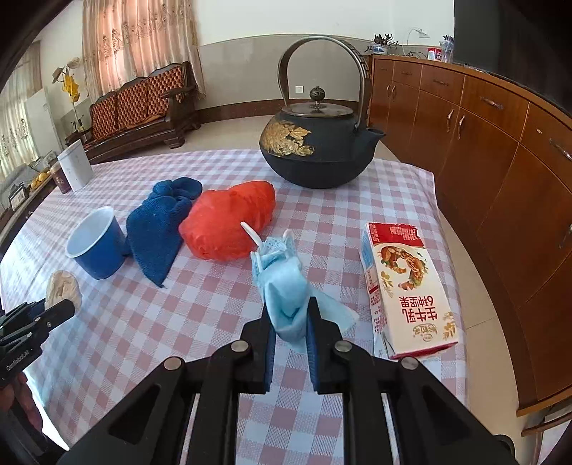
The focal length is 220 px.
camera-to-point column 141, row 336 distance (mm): 145
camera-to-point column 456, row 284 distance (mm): 170
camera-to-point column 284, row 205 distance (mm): 249
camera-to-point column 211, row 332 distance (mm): 151
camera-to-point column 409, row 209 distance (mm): 236
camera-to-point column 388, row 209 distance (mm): 237
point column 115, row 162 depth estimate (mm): 453
